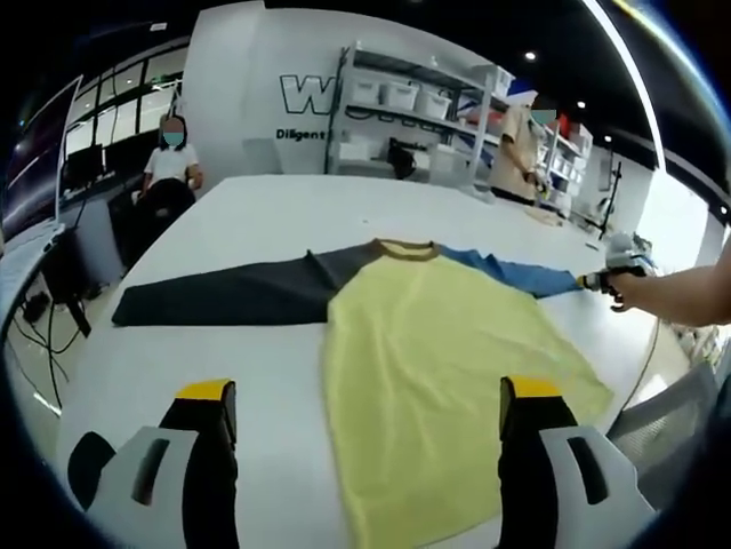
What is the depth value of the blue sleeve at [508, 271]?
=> 44.2 cm
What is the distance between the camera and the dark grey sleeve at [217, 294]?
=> 26.5 cm
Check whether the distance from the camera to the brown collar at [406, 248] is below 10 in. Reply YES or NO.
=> NO
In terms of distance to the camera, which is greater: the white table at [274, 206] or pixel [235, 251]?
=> the white table at [274, 206]
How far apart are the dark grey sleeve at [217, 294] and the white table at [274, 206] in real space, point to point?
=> 37.1 cm
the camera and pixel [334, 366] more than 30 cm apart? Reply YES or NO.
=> NO
